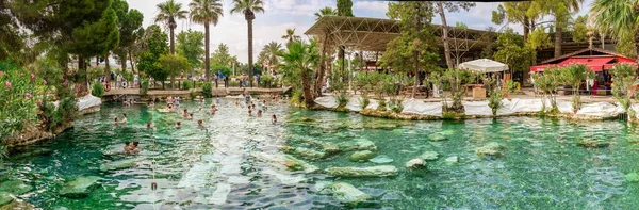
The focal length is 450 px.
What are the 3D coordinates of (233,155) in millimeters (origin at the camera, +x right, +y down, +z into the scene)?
(-2605, 1521, 13586)

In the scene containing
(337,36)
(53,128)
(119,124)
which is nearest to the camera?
(53,128)

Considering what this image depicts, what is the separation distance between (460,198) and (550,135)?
862 cm

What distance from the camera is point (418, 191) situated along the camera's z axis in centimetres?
956

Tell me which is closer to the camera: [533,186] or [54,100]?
[533,186]

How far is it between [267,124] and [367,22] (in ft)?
46.4

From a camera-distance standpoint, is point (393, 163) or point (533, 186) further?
point (393, 163)

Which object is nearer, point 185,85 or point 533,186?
point 533,186

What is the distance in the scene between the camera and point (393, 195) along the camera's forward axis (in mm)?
9266

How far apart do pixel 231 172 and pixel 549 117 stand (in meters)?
15.3

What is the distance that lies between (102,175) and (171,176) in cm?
178

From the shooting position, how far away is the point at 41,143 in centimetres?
1536

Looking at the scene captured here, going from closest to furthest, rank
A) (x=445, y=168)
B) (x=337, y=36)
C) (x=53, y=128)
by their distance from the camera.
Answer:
(x=445, y=168) → (x=53, y=128) → (x=337, y=36)

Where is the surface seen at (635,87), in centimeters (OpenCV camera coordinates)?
(1286, -69, 1820)

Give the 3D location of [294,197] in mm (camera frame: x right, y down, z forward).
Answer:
(-514, 1902, 9180)

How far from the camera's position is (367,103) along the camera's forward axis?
23.2 m

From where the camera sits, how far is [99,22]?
24234 mm

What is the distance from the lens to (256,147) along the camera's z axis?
14.8 m

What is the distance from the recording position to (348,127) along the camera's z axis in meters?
19.0

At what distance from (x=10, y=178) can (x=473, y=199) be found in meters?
10.5

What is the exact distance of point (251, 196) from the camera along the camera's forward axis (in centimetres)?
924

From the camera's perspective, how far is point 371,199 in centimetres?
897

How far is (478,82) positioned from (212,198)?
2467 cm
